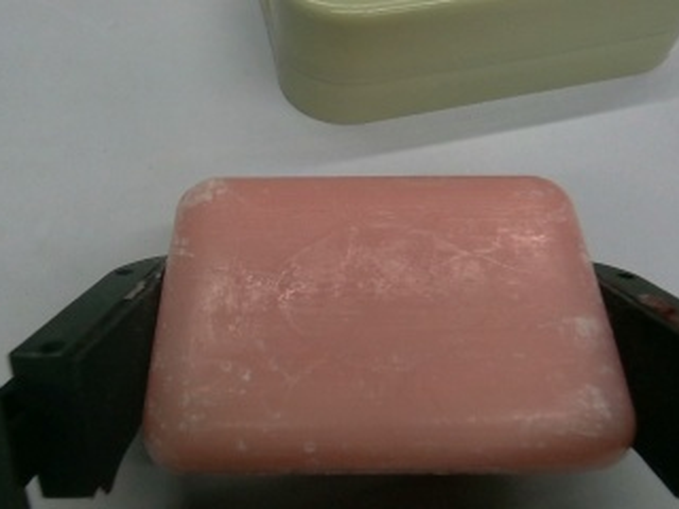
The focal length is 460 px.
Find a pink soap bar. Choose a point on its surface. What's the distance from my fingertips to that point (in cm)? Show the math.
Where the fingertips would meet: at (364, 281), depth ≈ 11.2 cm
Pink soap bar: at (387, 338), depth ≈ 6.5 cm
Forward = object depth - fingertip depth = 6.5 - 11.2 = -4.7 cm
Right of the fingertips ≈ -0.1 cm
Down from the fingertips ≈ 0.5 cm
Total distance = √(forward² + right² + down²) = √((-4.7)² + (-0.1)² + 0.5²) = 4.7 cm
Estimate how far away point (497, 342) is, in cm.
6.5
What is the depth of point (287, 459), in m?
0.060
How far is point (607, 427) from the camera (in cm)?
6.2
